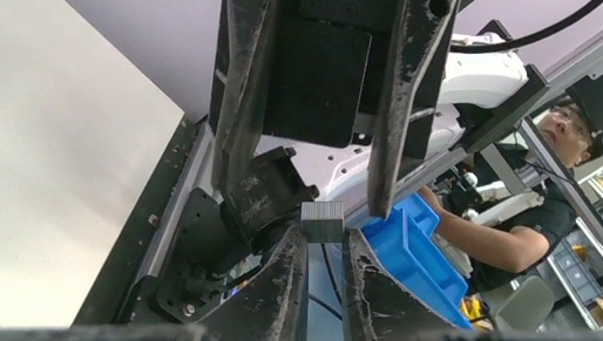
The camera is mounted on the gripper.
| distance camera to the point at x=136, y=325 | 43 centimetres |
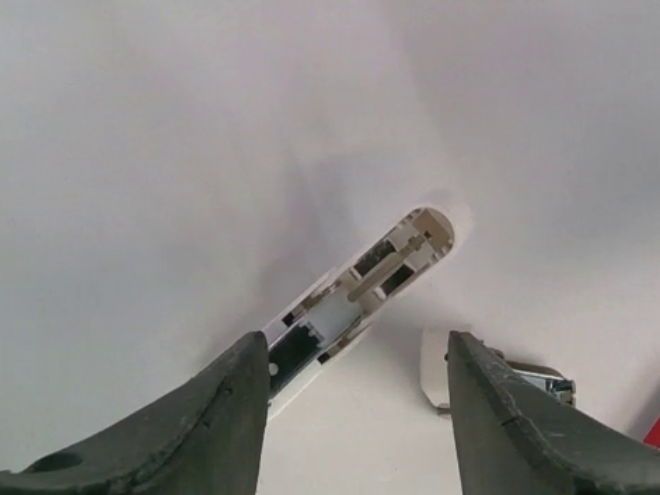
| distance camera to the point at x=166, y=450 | 8 centimetres |
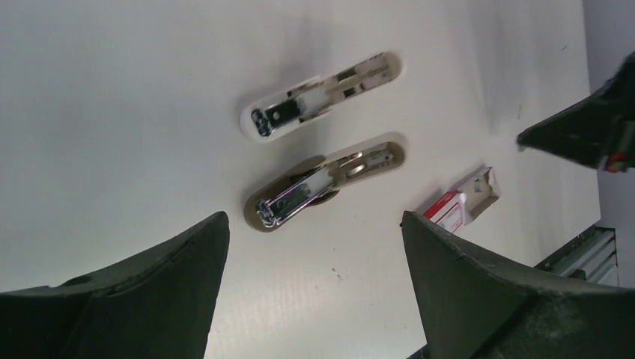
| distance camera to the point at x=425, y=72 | 32 centimetres |
